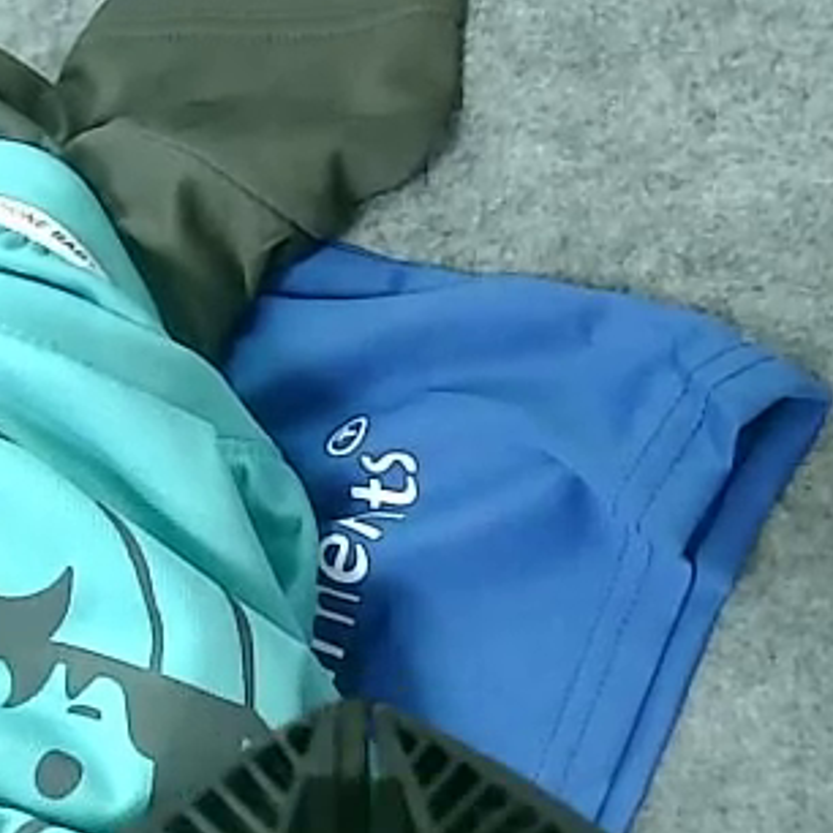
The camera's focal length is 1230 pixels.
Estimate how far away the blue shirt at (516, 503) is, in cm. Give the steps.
True size ≈ 13.6 cm
Edges: (230, 366), (723, 603)
Size in the image = sqrt((723 - 230)^2 + (603 - 366)^2) = 547 px
Distance from the camera = focal length * true size / size in the image = 1230 * 13.6 / 547 = 30.6 cm
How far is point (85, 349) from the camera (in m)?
0.264
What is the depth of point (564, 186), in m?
0.311
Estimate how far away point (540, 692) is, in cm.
28.9
